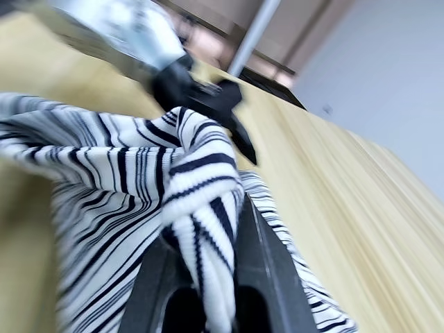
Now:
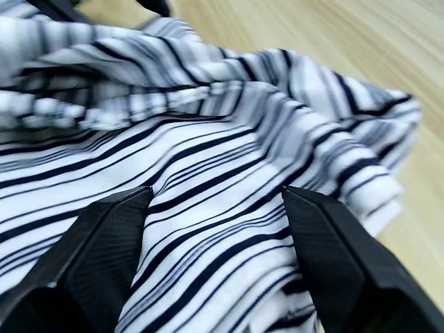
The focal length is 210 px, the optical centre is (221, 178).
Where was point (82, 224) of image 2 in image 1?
on the gripper
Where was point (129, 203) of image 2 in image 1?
on the gripper
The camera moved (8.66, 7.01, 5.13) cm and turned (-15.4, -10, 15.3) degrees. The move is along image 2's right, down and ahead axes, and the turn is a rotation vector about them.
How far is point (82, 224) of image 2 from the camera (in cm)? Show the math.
Same point in image 1: it moves with the camera, so can't triangulate
Depth: about 6.4 cm
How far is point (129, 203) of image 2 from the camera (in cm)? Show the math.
Same point in image 1: it moves with the camera, so can't triangulate
Depth: about 7.7 cm
